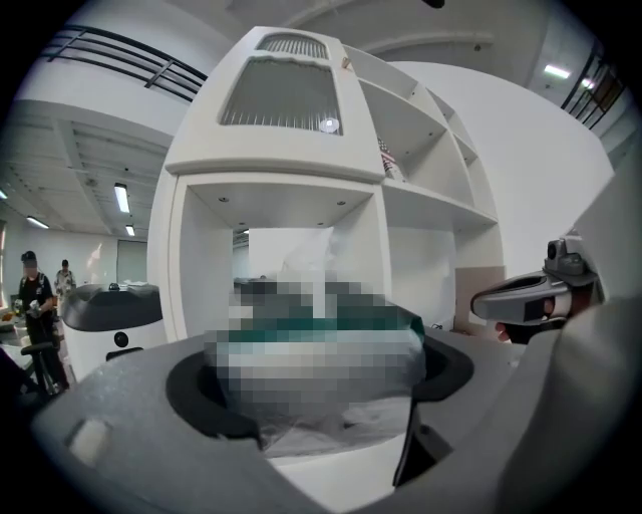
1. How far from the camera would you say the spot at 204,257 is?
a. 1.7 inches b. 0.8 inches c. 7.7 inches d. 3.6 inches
c. 7.7 inches
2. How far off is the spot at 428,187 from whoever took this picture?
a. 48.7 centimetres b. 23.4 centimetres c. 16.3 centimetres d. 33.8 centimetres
a. 48.7 centimetres
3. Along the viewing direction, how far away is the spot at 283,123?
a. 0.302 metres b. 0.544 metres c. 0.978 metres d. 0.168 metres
d. 0.168 metres
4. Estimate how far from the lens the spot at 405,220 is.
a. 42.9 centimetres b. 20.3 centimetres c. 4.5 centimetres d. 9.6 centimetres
a. 42.9 centimetres
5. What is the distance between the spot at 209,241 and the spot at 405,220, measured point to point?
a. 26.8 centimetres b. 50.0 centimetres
b. 50.0 centimetres
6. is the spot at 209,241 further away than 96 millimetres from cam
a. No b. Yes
b. Yes
